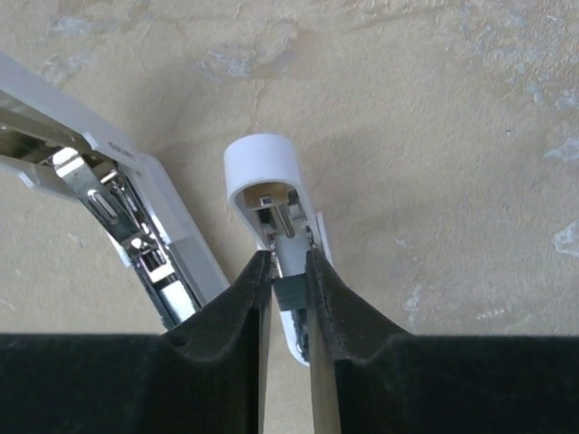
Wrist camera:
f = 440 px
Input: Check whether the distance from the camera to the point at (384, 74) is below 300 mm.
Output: Yes
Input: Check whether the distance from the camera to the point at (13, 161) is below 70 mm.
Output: No
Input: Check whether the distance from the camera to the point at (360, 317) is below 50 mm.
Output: No
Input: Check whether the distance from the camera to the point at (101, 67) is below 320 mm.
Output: Yes
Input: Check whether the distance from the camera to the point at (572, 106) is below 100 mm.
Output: No
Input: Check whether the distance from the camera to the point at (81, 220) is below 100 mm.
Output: No
